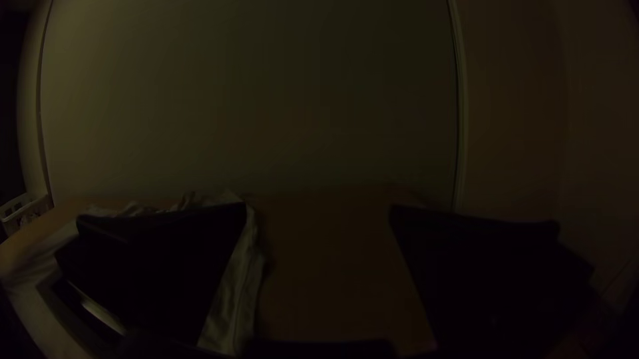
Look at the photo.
Q: Is the surface at (x=362, y=338) nearer to the camera than the surface at (x=287, y=227), or the other way round?
A: The surface at (x=362, y=338) is closer to the camera.
Q: Is the surface at (x=281, y=319) nearer to the camera than the surface at (x=131, y=185), or the other way round?
A: The surface at (x=281, y=319) is closer to the camera.
Q: Is the surface at (x=381, y=252) nearer to the camera than the surface at (x=379, y=25), or the other way round?
A: The surface at (x=381, y=252) is closer to the camera.
Q: From the camera, how far is the surface at (x=474, y=82)?
A: That's 23.1 inches.
